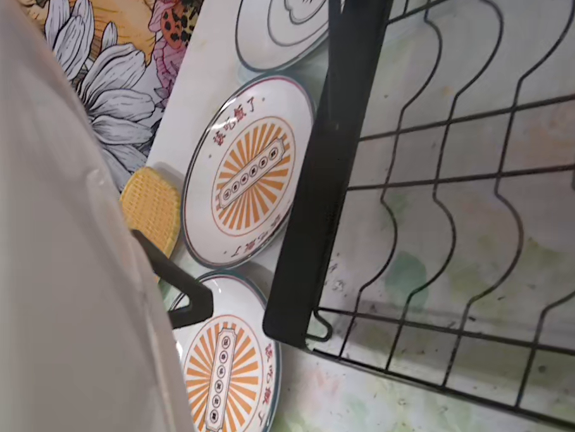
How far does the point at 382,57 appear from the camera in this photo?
1.293ft

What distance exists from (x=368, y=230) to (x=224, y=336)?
0.174m

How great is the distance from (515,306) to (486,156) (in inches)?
3.61

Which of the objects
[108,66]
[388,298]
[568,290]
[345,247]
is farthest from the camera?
[108,66]

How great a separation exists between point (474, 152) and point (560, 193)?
2.22 inches

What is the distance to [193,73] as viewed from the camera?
659mm

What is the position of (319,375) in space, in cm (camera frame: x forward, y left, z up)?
(34.8, -2.4, -12.3)

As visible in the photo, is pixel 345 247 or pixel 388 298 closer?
pixel 388 298

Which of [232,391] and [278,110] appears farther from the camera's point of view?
[278,110]

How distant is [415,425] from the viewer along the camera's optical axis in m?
0.291

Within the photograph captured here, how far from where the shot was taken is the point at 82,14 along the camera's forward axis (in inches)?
24.93

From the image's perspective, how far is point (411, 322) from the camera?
1.033 feet

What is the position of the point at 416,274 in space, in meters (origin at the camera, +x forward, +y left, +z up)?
(0.326, -0.085, -0.042)

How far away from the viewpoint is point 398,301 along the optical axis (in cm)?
32.9

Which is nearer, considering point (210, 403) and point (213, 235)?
point (210, 403)

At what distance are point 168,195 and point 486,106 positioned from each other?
36.1cm

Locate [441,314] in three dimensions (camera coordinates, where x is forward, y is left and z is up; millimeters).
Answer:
(306, -96, -64)

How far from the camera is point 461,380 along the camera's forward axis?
285 millimetres

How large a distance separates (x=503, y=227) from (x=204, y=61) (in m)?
0.478

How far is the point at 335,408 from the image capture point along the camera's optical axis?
0.329 m

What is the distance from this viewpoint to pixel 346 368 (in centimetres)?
33.6

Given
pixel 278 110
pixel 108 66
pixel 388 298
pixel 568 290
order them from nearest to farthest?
1. pixel 568 290
2. pixel 388 298
3. pixel 278 110
4. pixel 108 66

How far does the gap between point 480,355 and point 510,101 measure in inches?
5.83
